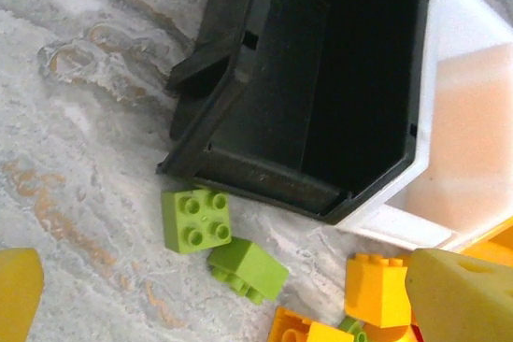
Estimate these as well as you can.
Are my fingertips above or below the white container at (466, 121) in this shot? below
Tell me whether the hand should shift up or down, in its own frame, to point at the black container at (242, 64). up
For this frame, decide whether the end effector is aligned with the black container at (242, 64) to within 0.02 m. no
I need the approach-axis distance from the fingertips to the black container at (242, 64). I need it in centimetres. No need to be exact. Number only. 7
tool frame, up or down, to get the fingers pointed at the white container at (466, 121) down
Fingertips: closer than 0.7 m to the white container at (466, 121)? yes
